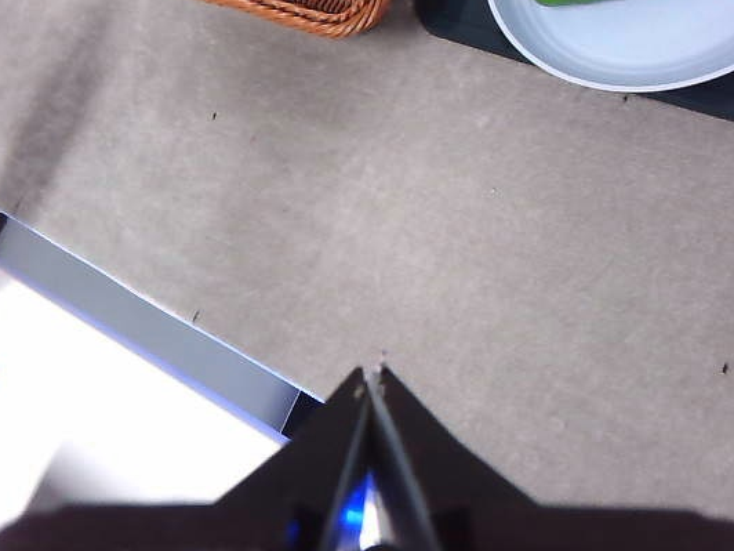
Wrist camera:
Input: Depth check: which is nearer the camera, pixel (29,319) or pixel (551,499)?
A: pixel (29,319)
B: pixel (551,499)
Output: B
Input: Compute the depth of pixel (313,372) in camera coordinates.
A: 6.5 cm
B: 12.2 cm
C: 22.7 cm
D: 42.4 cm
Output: D
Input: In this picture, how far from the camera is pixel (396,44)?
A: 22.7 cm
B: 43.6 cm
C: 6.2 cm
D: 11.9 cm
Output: B
